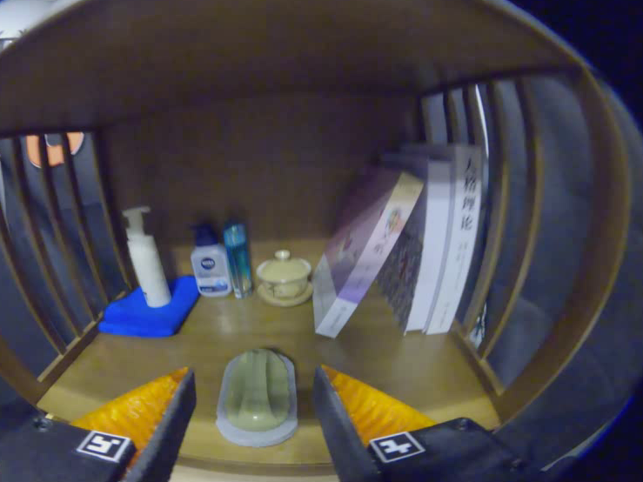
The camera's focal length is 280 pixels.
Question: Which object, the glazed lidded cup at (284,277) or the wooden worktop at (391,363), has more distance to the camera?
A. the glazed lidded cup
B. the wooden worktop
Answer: A

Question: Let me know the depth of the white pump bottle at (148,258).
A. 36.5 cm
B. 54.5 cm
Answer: A

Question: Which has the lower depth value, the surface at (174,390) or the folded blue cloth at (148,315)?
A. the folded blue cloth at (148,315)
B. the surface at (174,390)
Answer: B

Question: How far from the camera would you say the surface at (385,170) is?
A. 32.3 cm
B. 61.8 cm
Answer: A

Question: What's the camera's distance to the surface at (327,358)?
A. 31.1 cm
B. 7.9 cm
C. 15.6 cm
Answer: A

